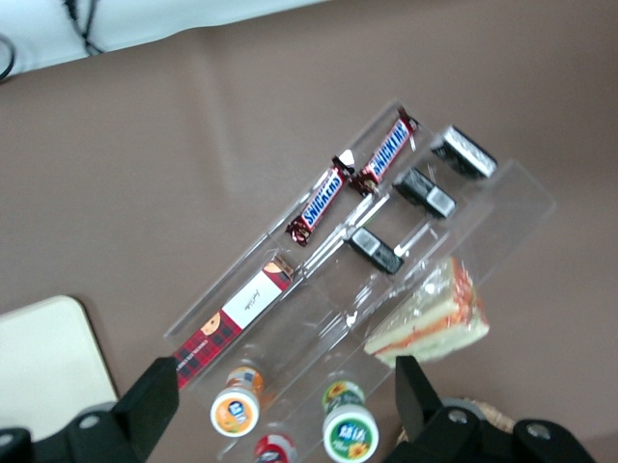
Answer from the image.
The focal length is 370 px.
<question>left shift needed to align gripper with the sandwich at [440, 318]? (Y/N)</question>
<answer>N</answer>
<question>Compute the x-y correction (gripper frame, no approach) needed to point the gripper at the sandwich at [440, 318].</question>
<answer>Right by 13.3 centimetres, down by 5.7 centimetres.</answer>
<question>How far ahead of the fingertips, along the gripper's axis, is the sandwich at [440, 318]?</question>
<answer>Roughly 20.1 centimetres.</answer>
